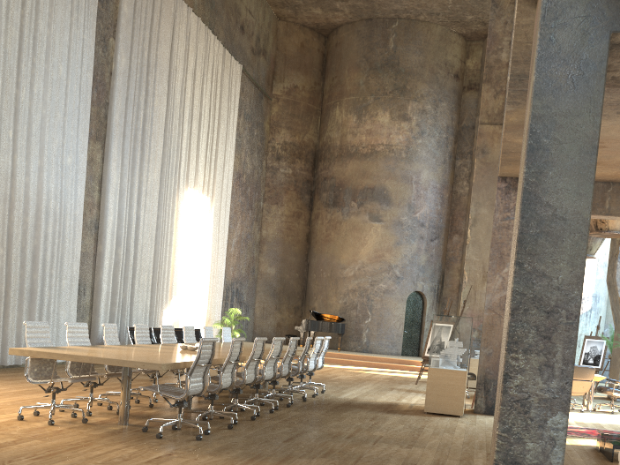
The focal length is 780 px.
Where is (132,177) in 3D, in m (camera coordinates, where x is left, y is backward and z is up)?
(3.89, -17.57, 1.17)

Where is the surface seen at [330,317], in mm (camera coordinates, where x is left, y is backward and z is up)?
(-672, -25575, -2778)

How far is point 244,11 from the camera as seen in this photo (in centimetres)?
2508

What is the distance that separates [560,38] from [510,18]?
1587 cm

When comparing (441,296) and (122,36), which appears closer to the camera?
(122,36)

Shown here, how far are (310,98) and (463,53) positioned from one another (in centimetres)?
555

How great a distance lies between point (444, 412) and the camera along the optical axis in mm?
11612

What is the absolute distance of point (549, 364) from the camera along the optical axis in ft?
16.3

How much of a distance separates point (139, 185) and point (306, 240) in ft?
38.4

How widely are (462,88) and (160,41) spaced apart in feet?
43.5

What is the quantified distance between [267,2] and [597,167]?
17928mm

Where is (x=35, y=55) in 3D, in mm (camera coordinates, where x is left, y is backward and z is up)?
(4620, -13867, 2926)

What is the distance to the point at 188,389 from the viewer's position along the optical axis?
24.4 feet

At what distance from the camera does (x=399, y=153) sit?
27.0 meters

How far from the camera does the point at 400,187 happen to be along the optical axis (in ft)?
88.3

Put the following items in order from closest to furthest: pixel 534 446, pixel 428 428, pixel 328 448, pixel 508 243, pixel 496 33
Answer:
pixel 534 446 → pixel 328 448 → pixel 428 428 → pixel 508 243 → pixel 496 33

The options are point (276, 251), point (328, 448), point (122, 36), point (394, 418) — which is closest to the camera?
point (328, 448)

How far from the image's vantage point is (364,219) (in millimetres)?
26901

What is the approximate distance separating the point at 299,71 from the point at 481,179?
36.3ft

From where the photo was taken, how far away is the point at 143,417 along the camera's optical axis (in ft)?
28.6

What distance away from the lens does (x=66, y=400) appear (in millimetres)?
8706

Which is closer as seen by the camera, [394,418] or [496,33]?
[394,418]

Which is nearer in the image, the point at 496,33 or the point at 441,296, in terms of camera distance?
the point at 496,33
